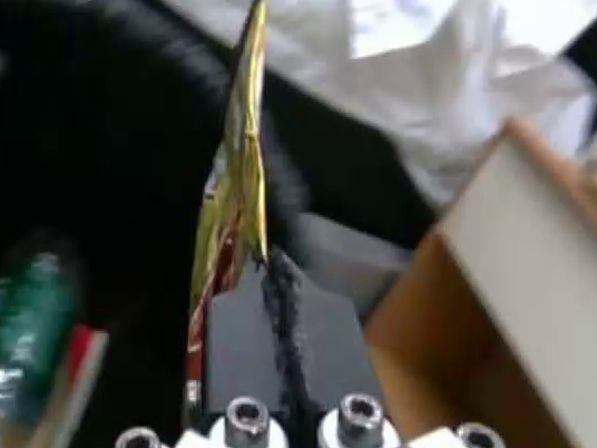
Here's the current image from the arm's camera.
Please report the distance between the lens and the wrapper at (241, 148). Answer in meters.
About 0.156 m.
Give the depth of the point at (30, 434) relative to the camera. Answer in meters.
Roughly 0.295 m.
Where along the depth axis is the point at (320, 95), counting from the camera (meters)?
Its depth is about 0.766 m.
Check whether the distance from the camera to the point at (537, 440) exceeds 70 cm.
Yes
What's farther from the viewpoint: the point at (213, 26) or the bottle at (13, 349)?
That's the point at (213, 26).
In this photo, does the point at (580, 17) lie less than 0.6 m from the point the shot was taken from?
No
